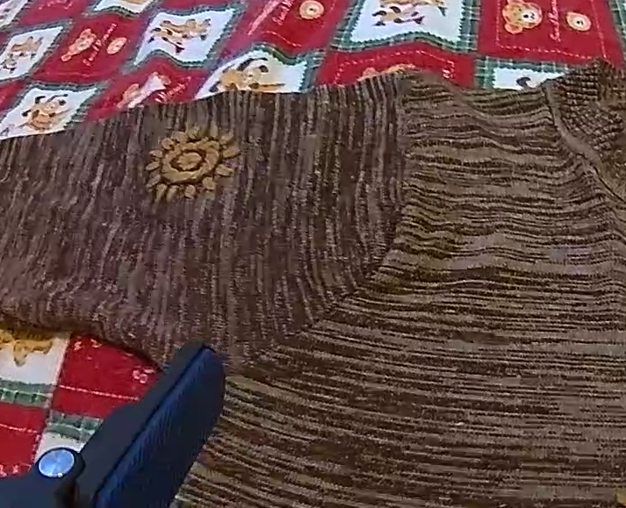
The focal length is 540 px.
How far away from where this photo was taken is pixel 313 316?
0.665 ft

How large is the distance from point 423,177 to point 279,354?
0.097m

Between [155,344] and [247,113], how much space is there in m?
0.135

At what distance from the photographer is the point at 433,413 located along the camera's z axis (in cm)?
17.3

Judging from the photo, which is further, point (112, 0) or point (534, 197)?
point (112, 0)

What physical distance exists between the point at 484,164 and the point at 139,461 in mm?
197

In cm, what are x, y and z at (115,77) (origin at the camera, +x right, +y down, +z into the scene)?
(-15.5, -12.5, 37.5)

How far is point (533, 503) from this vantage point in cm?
15.0

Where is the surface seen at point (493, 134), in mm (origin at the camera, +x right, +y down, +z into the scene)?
(85, -56, 242)

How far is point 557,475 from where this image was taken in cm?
15.2

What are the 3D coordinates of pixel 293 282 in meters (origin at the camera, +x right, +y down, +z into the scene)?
(-0.008, 0.011, 0.216)

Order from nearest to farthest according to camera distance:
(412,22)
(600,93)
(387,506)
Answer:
(387,506), (600,93), (412,22)

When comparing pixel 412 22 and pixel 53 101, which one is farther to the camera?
pixel 53 101

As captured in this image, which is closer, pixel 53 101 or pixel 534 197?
pixel 534 197

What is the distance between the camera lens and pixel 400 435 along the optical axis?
171 millimetres

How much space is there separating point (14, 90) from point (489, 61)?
0.373 metres

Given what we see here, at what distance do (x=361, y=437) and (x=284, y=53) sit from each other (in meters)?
0.245

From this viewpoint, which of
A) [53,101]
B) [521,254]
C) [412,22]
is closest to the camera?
[521,254]

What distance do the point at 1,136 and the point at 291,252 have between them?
272 mm

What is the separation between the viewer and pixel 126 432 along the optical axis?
0.282 ft

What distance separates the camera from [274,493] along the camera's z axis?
0.168 m

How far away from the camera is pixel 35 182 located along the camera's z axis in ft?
0.999

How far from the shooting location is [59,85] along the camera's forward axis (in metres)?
0.387
